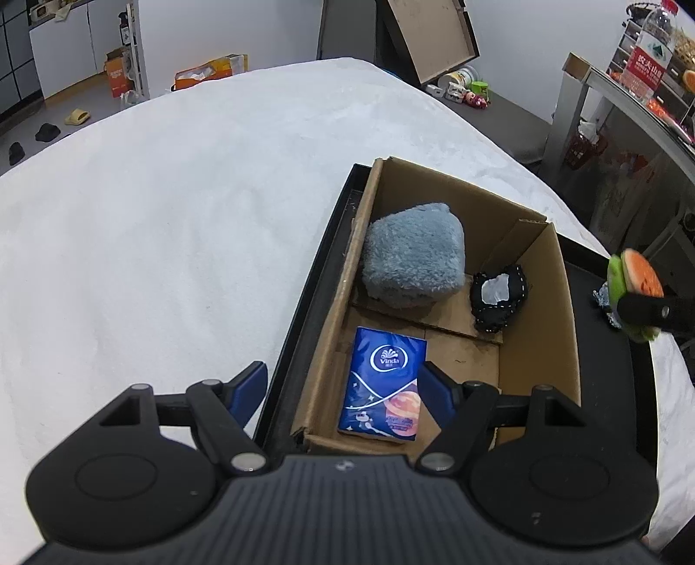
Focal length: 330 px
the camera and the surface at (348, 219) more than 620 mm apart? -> no
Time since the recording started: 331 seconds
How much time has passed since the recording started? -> 331 seconds
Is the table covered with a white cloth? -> Yes, a white cloth covers the table.
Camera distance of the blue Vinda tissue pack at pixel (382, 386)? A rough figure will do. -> 202 mm
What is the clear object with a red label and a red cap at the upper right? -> It is a plastic bottle.
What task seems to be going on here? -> Items seem to be getting packed into or taken out of an open box.
